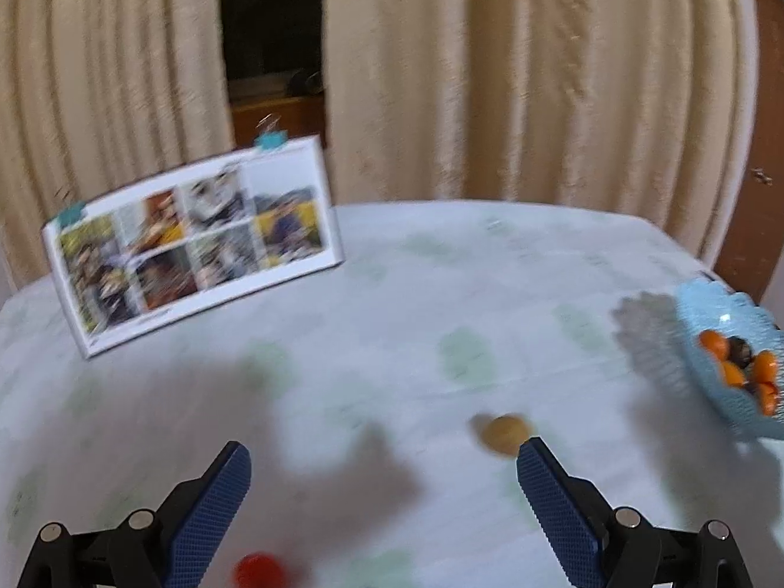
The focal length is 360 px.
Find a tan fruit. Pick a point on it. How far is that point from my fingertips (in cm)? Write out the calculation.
Where the fingertips would meet: at (383, 437), depth ≈ 13.1 cm
Tan fruit: at (504, 435), depth ≈ 20.2 cm
Ahead = object depth - fingertip depth = 20.2 - 13.1 = 7.1 cm
Right of the fingertips ≈ 7.2 cm
Down from the fingertips ≈ 2.0 cm
Straight-line distance = √(ahead² + right² + down²) = √(7.1² + 7.2² + 2.0²) = 10.3 cm
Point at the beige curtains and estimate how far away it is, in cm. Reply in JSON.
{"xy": [506, 72], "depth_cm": 47.9}
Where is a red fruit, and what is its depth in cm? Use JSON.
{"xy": [261, 579], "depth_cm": 13.6}
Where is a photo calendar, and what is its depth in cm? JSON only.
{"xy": [194, 243], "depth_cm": 30.0}
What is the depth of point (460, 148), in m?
0.673
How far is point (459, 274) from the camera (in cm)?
36.5
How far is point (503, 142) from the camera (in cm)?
57.5
